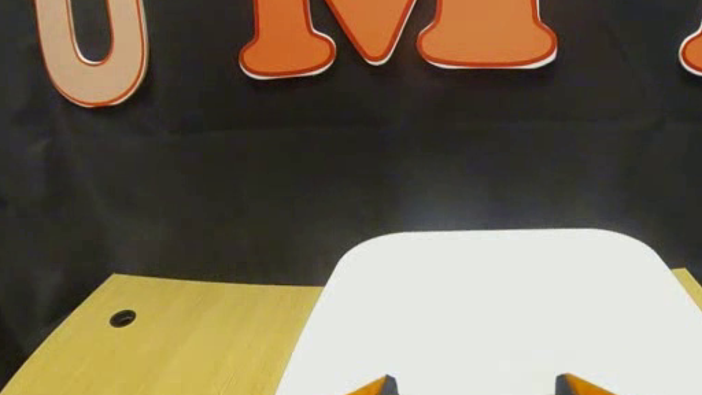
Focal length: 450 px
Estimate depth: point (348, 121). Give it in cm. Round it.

~50 centimeters

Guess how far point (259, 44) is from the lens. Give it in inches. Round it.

~18 inches

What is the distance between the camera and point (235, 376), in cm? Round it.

~56 centimeters

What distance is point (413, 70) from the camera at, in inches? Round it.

~17 inches

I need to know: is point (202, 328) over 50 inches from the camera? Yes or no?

no

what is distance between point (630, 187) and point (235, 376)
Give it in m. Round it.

~0.61 meters

